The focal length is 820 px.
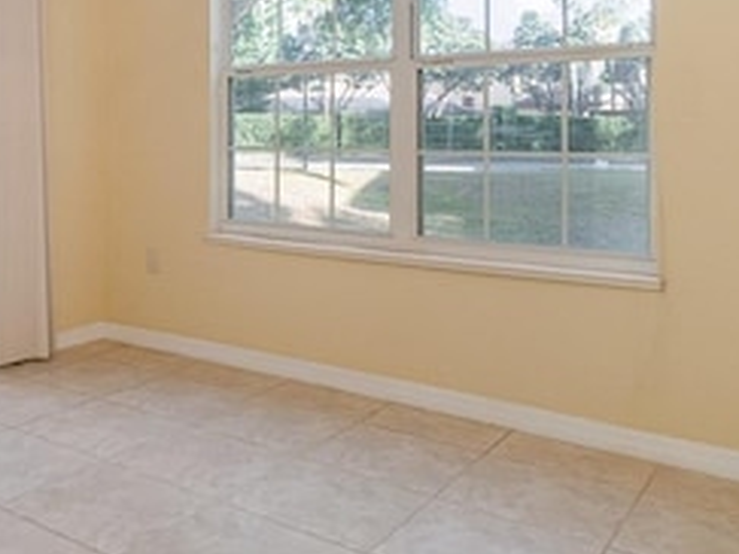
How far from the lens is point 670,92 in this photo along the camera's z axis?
10.1 ft

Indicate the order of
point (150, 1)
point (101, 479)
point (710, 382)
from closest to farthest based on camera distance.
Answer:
point (101, 479), point (710, 382), point (150, 1)

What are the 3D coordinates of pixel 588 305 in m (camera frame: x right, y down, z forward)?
(0.72, 0.07, 3.33)

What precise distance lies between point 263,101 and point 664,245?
1790 mm

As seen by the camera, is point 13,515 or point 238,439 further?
point 238,439

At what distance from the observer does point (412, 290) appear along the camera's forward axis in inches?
142

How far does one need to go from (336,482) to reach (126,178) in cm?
213

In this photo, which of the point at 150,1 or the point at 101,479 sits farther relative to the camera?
the point at 150,1

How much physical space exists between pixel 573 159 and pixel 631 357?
0.72 metres

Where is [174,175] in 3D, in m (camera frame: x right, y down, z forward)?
(-1.00, -0.51, 4.09)

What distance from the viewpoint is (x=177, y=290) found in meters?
4.18

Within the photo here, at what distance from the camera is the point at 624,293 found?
129 inches

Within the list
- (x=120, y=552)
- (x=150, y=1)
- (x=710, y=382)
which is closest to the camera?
(x=120, y=552)

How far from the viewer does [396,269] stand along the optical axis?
11.9ft

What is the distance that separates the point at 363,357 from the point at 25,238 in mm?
1673

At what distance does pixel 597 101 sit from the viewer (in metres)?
3.28

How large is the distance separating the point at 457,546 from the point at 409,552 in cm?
14

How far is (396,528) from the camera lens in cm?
260

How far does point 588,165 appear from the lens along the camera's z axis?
132 inches

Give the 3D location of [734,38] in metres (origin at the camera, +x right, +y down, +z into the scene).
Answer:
(1.12, -0.80, 2.97)

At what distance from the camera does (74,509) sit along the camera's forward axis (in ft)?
8.08

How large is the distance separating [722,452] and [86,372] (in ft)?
8.09

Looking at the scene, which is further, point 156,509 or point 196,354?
point 196,354
